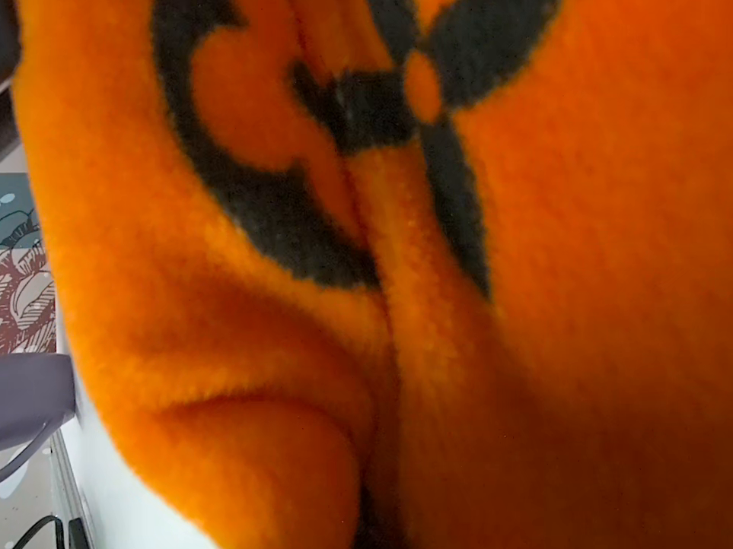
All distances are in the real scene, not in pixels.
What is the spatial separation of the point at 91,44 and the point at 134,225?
0.088 feet

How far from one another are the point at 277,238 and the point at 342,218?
1.2 cm

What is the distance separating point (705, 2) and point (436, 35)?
0.029m

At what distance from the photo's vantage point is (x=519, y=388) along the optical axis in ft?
0.249

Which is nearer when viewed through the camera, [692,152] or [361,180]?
[692,152]

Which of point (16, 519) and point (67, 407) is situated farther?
point (16, 519)

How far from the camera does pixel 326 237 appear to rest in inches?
3.28

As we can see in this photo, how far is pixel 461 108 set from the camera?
0.067 meters

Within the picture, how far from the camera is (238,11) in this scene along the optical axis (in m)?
0.078

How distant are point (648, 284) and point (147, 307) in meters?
0.066

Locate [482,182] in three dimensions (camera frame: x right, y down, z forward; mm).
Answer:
(15, -12, 68)

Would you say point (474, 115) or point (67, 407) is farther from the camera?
point (67, 407)

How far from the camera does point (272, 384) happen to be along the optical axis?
79mm

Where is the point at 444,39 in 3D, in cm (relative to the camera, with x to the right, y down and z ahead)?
(1.0, -2.9, 6.6)

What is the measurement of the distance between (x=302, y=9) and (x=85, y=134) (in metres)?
0.043

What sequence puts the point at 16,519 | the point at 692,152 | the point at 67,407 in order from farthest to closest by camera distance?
the point at 16,519 > the point at 67,407 > the point at 692,152

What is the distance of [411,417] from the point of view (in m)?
0.086

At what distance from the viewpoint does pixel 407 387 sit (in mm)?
87

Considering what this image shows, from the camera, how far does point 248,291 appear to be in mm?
80

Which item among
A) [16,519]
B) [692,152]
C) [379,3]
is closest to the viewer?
[692,152]

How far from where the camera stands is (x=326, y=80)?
0.088 metres

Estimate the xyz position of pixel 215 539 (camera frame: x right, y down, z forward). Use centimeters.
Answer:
(-2.1, 3.3, 7.1)

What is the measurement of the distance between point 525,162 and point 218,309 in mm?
48
